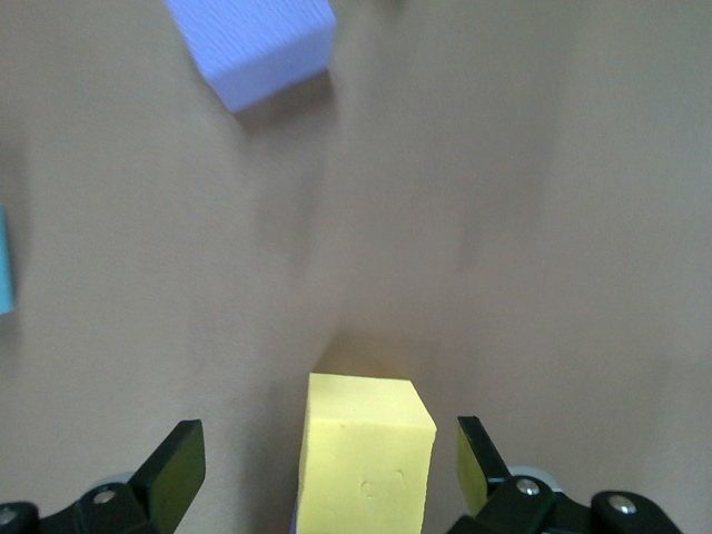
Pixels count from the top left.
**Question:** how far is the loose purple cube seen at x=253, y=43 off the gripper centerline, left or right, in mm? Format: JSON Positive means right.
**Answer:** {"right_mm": -33}

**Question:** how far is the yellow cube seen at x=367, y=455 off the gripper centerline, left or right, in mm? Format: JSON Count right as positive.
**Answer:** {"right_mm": 15}

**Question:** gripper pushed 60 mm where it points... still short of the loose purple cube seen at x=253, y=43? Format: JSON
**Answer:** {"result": false}

